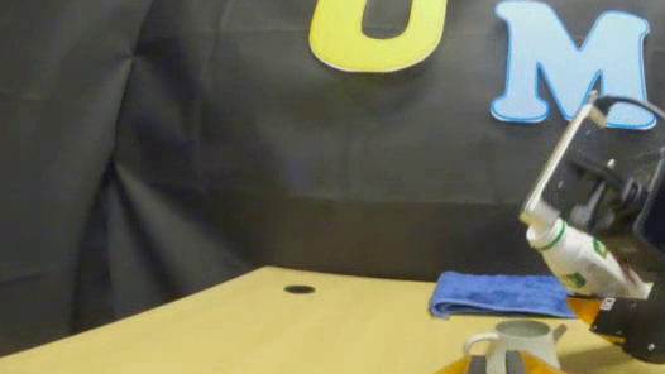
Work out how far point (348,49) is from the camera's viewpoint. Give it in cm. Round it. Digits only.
89

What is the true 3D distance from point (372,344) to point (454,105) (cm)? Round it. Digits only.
58

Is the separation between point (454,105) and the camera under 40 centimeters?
no

